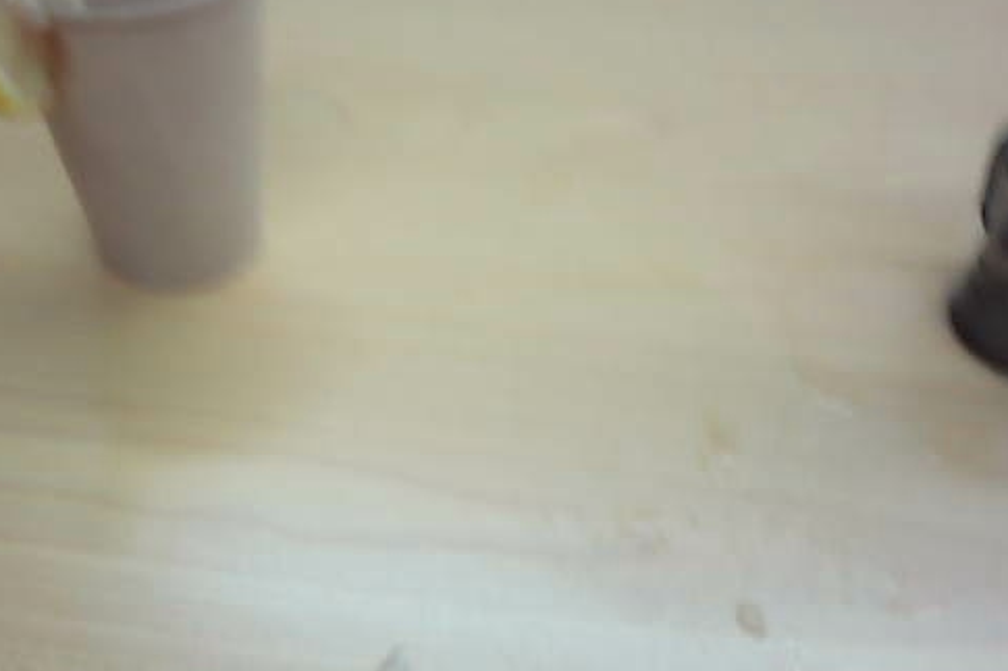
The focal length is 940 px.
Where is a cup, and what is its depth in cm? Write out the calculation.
Pixel: (152, 117)
Edges: (55, 87), (259, 91)
Apparent span = sqrt((259 - 55)**2 + (91 - 87)**2) = 204 px
Physical span ~ 5.4 cm
Distance = focal length * physical span / apparent span = 940 * 5.4 / 204 = 24.9 cm
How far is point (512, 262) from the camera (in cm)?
30.9
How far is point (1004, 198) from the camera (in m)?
0.27
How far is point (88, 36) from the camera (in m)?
0.23
